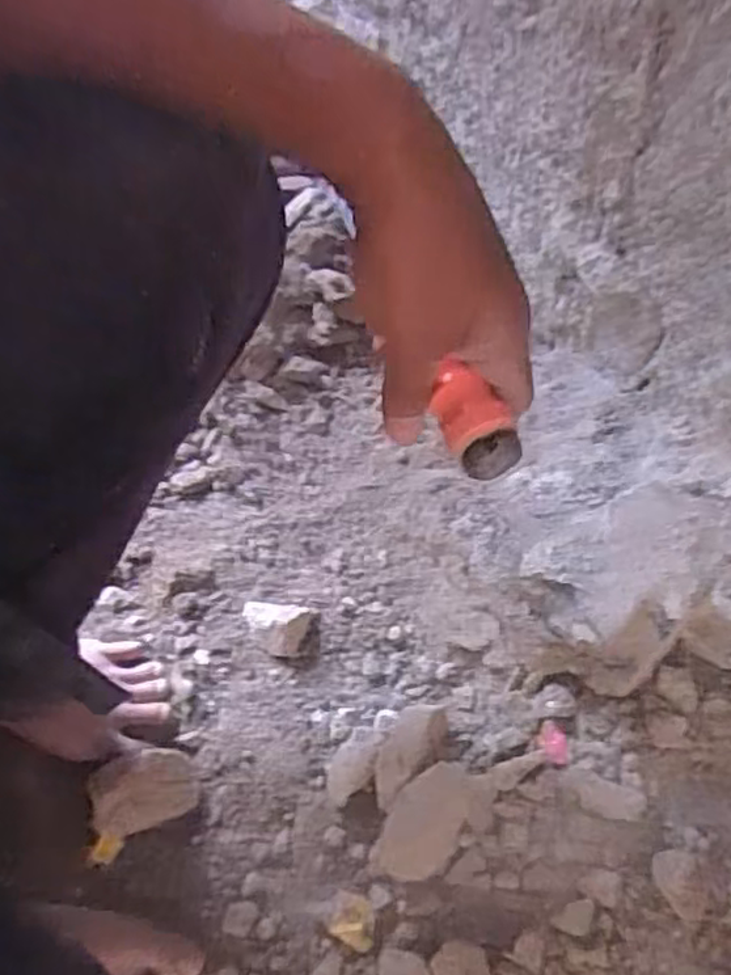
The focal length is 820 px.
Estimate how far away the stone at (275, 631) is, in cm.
68.5
